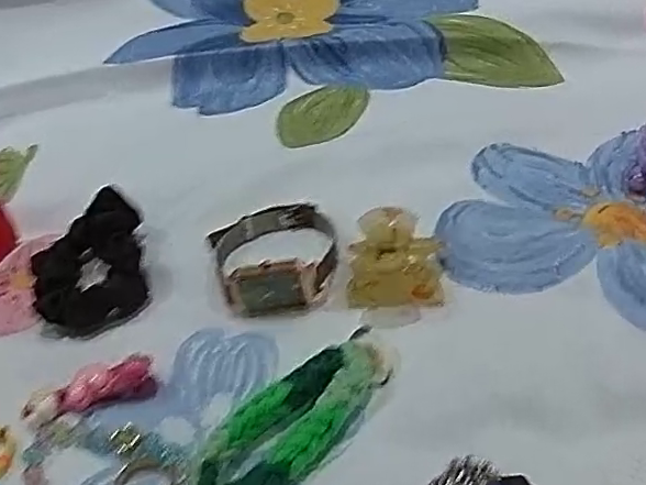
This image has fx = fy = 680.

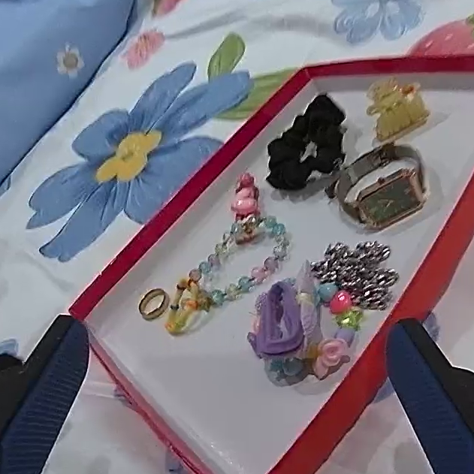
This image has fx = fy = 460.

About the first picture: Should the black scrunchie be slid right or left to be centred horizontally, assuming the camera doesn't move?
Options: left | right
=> right
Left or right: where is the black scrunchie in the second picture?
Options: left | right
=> right
